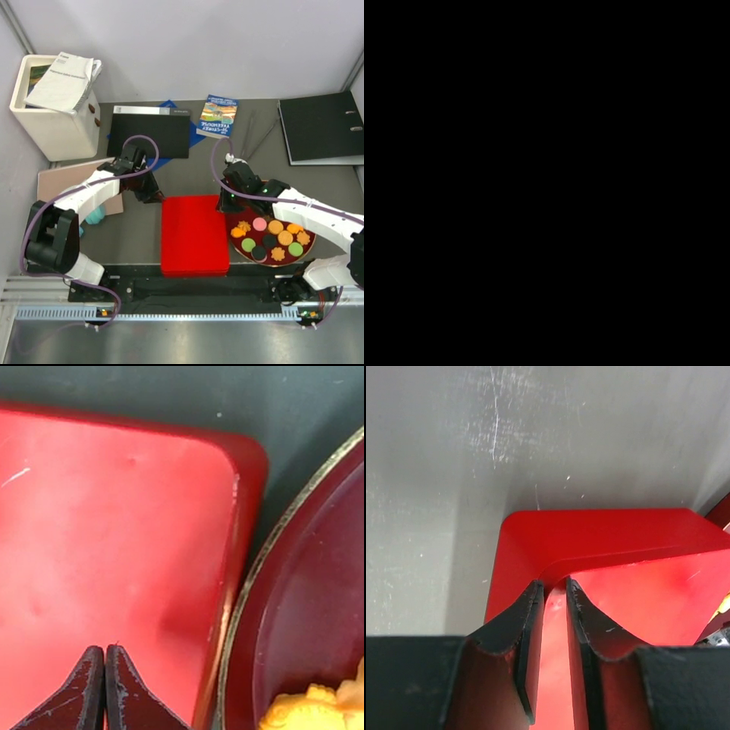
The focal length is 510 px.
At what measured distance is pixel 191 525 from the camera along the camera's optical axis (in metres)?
0.153

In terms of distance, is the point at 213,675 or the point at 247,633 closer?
the point at 213,675

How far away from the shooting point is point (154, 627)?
0.163m

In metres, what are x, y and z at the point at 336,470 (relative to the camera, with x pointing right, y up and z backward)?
(0.052, 0.026, -0.184)

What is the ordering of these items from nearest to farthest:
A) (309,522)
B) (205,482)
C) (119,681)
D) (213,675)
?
(119,681), (205,482), (213,675), (309,522)

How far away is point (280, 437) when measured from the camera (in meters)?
0.207

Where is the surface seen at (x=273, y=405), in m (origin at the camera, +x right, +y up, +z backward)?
(0.034, 0.054, -0.204)

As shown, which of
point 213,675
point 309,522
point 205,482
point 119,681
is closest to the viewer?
point 119,681

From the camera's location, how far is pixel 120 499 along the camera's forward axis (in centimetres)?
15.7

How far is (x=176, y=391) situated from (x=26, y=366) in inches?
2.80

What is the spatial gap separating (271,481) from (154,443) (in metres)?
0.074

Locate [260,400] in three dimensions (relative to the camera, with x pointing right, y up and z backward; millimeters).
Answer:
(29, 56, -205)

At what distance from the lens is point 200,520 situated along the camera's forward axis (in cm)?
15.2

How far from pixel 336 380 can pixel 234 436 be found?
42 mm

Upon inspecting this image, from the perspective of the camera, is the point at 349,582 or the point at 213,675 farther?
the point at 349,582

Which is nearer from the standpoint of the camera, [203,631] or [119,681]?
[119,681]

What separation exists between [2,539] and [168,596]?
6.2cm

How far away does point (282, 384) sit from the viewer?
0.663 ft

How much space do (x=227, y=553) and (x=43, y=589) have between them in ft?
0.213

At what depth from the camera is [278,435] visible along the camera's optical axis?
207 millimetres

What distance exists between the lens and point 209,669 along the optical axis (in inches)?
6.67

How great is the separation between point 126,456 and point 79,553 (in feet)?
0.116

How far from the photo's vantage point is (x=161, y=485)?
0.153 meters
